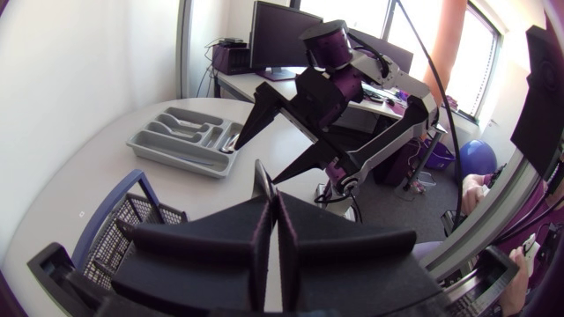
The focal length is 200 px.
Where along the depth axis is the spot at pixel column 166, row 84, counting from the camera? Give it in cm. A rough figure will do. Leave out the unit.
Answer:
112
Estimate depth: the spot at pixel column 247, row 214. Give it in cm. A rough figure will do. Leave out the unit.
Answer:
7
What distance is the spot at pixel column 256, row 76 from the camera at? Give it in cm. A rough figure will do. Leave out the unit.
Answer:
142
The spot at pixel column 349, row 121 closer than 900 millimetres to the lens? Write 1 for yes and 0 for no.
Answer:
0
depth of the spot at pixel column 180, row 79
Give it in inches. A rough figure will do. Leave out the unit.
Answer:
36
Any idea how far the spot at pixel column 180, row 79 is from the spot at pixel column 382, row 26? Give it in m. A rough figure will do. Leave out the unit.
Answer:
2.27
